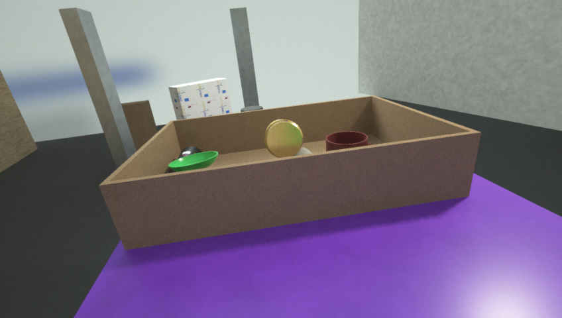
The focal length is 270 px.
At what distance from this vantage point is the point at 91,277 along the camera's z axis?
1.533m

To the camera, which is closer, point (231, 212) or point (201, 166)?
point (231, 212)

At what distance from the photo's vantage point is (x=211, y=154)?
23.75 inches

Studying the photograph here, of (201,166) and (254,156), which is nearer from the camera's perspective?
(201,166)

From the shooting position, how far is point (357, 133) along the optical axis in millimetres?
612

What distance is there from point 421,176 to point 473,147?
0.096 meters

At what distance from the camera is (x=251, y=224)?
45.1 centimetres

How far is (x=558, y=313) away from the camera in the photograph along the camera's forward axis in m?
0.276

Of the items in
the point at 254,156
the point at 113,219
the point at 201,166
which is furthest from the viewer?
the point at 254,156

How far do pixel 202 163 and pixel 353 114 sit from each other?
48.8 cm

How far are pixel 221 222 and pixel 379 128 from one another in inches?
21.43

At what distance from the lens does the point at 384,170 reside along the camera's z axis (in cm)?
44.2

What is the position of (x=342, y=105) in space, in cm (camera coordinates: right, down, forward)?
(18.3, -15.8, 79.6)

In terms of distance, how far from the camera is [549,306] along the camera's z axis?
28.3 cm

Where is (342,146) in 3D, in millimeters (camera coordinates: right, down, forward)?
(126, -26, 551)

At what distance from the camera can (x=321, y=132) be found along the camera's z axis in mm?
818

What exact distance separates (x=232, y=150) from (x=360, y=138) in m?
0.382

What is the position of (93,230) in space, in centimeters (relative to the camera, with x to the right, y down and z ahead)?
(-138.7, 52.6, 198.5)

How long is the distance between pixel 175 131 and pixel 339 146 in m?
0.474

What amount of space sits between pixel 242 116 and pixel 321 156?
16.20 inches

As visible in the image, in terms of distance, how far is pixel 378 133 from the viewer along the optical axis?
0.786 meters

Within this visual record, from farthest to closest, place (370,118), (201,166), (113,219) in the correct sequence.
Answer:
(370,118)
(201,166)
(113,219)
